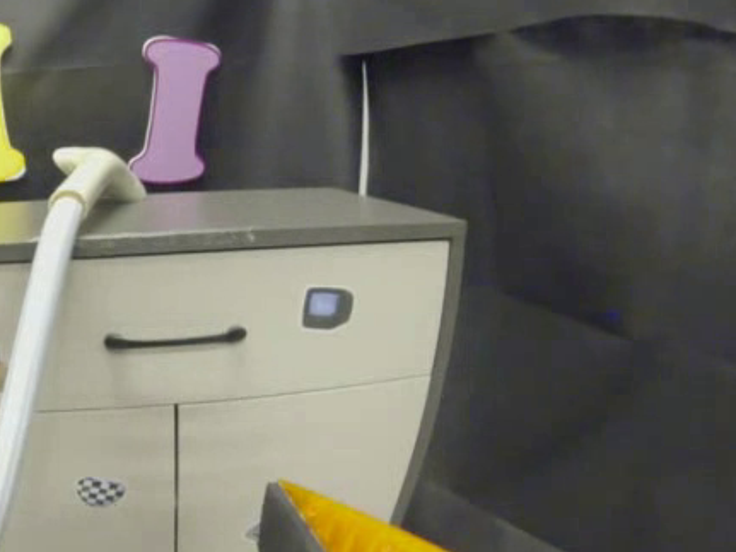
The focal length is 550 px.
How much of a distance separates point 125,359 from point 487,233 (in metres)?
0.611

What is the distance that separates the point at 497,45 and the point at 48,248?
0.693 metres

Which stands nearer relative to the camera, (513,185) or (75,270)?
(75,270)

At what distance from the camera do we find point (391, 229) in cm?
45.2

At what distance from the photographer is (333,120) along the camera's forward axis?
3.317 ft

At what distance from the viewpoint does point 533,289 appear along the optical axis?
798 mm

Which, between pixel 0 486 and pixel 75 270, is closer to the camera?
pixel 0 486

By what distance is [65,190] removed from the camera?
384mm

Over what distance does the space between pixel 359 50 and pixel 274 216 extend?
0.613m

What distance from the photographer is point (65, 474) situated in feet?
1.351

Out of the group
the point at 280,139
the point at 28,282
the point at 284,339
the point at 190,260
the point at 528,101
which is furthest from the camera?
the point at 280,139

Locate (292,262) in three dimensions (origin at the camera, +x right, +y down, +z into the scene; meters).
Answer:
(-0.059, -0.012, 0.427)

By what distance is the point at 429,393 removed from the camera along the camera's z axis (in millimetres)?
526

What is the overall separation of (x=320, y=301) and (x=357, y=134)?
0.669m

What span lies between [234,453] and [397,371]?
170 mm

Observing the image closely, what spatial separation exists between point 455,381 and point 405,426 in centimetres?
44.0

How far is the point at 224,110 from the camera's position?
3.190ft

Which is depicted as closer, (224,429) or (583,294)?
(224,429)

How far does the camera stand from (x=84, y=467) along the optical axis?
41.7 centimetres

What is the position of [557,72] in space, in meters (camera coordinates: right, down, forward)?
(0.293, -0.300, 0.678)

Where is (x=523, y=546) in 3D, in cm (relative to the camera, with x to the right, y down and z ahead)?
(32.6, 50.2, 81.6)

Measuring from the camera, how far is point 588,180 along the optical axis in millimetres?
690

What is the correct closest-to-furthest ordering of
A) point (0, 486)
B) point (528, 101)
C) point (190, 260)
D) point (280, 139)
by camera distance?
point (0, 486)
point (190, 260)
point (528, 101)
point (280, 139)
